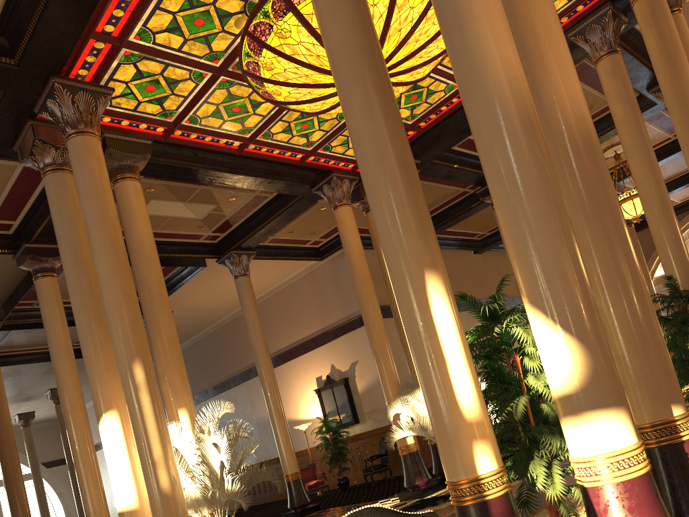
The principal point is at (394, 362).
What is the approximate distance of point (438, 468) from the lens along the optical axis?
10612 mm

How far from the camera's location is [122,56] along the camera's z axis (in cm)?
662

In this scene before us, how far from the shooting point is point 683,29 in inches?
292

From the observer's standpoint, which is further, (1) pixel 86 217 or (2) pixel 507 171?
(1) pixel 86 217

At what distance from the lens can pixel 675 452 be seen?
3398 mm

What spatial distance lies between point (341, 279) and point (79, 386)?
7.58 m

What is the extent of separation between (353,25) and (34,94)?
15.4ft

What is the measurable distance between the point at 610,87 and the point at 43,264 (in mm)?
9272

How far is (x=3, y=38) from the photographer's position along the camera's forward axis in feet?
19.3

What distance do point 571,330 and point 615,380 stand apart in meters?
0.33

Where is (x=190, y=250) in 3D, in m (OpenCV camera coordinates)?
(-4.27, -2.39, 12.41)

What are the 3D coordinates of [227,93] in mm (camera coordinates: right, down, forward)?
(-2225, -3597, 7811)

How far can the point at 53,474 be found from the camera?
29446 millimetres

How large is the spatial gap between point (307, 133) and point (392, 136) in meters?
6.40

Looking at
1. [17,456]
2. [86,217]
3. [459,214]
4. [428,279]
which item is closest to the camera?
[428,279]

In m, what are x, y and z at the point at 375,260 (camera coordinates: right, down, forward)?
(-0.43, -2.71, 15.49)

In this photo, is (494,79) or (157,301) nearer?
(494,79)

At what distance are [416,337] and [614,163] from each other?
504 inches

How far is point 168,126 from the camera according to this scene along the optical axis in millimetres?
8069

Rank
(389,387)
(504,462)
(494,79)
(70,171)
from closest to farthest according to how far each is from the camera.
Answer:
(494,79), (504,462), (70,171), (389,387)

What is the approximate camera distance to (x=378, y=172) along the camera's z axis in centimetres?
356

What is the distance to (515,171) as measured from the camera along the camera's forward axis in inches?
117

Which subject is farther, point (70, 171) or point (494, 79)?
point (70, 171)
